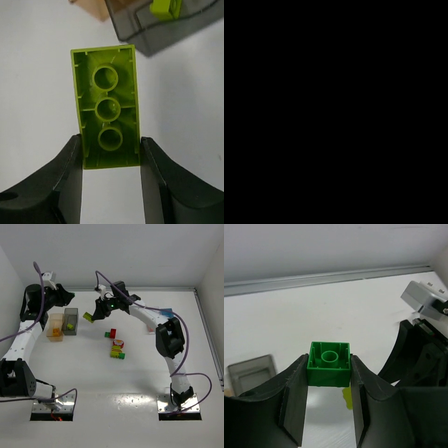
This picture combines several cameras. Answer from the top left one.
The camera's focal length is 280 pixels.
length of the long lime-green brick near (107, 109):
63 mm
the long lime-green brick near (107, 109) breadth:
32 mm
